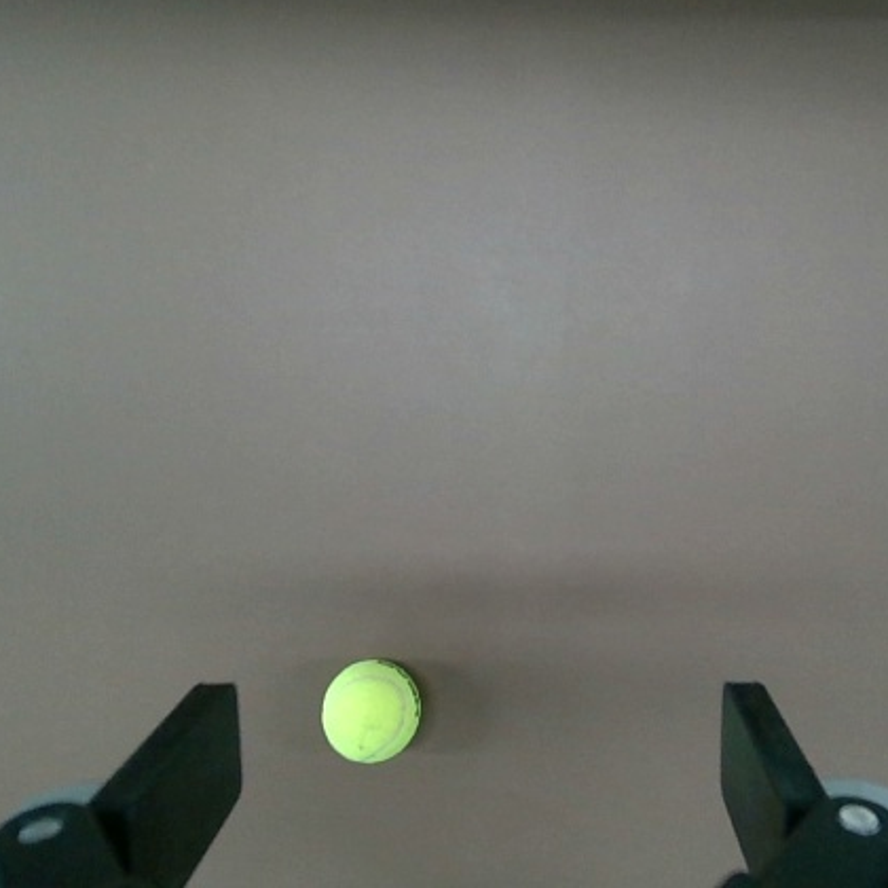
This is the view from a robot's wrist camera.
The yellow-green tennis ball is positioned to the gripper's left.
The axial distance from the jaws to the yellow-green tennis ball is 369 mm.
